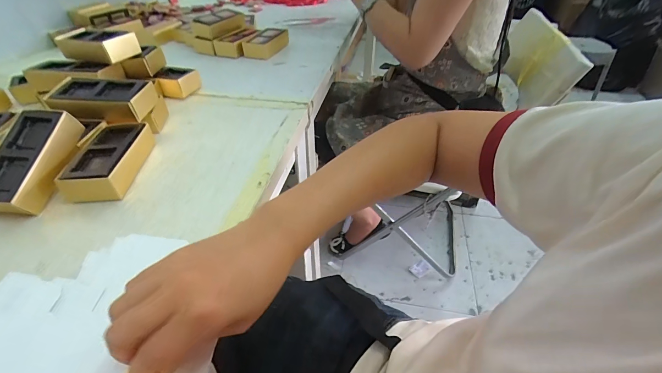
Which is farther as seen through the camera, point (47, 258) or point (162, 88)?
point (162, 88)

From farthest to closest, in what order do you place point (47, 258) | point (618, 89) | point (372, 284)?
point (618, 89) > point (372, 284) > point (47, 258)

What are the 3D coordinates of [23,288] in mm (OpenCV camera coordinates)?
(-235, 78, 241)

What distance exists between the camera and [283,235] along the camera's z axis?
224 mm

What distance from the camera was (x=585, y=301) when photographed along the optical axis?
16.4 cm

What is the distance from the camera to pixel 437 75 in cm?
72.0

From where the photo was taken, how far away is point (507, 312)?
0.651 ft

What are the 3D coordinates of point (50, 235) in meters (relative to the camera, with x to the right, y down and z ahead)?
(-0.272, 0.048, 0.307)

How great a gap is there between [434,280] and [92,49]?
42.23 inches

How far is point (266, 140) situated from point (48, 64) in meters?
0.386

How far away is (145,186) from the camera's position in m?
0.364

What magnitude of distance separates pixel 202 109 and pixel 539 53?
0.768 meters

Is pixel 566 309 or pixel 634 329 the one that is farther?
pixel 566 309

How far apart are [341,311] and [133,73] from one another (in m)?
0.489

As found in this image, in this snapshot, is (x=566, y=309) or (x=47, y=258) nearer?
(x=566, y=309)

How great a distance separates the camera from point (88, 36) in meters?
0.504

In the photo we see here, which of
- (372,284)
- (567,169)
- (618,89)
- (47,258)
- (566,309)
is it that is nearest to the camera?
(566,309)

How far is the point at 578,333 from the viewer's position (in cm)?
16.5

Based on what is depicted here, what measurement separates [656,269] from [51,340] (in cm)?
35.8

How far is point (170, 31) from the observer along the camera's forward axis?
778 millimetres

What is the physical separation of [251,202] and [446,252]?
1.000 meters

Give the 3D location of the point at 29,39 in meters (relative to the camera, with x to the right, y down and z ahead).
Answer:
(-1.435, -0.701, 1.504)

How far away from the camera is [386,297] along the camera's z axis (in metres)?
1.043
